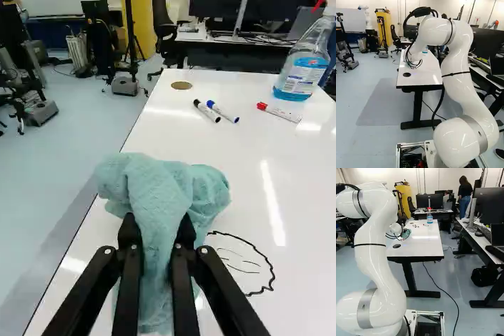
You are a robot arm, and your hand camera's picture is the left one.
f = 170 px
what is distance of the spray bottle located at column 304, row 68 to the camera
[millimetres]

472 mm

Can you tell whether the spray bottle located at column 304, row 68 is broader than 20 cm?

nope

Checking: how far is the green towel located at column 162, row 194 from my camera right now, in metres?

0.145 m

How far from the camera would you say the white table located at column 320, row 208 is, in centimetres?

27.7 cm

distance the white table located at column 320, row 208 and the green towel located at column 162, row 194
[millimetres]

299 mm

